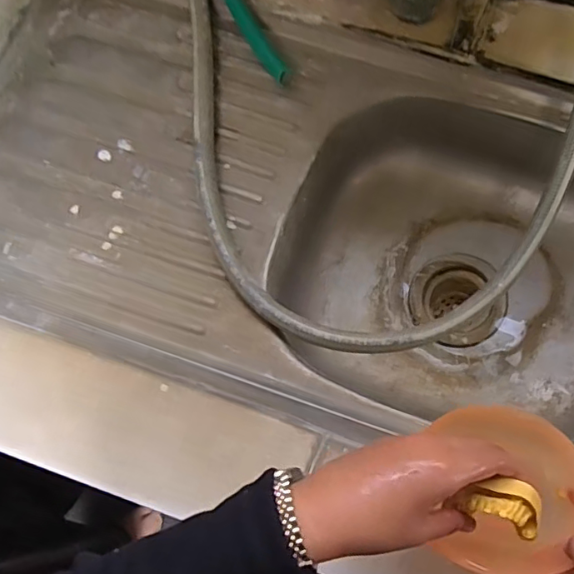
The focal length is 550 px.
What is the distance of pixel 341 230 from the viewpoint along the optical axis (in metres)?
0.64

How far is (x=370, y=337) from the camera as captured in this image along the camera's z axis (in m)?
0.47

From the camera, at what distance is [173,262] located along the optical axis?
1.764 feet

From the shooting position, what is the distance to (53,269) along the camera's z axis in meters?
0.55

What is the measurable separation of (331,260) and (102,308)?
0.24 m

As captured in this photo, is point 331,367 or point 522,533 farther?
point 331,367

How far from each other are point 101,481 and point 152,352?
0.370 feet

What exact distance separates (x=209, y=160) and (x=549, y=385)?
0.40 meters

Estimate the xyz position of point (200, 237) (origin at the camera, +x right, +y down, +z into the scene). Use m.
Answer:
(-0.074, -0.041, 0.538)

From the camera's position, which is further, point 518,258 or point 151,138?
point 151,138

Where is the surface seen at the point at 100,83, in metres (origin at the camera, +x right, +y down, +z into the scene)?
(-0.177, -0.194, 0.630)

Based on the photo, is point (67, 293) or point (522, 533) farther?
point (67, 293)

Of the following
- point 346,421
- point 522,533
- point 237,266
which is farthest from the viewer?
point 237,266

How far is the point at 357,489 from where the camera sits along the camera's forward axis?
0.29 meters

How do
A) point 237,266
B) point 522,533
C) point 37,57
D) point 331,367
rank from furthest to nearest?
point 37,57, point 331,367, point 237,266, point 522,533

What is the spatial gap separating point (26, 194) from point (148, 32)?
8.23 inches

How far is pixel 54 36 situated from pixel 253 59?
204mm

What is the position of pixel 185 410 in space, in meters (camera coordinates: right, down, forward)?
(-0.082, 0.105, 0.468)

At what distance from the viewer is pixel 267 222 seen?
537mm

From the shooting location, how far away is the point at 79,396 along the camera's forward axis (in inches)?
19.05

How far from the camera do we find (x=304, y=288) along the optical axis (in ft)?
1.93

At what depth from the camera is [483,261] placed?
608 mm

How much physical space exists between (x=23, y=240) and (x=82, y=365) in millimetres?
140
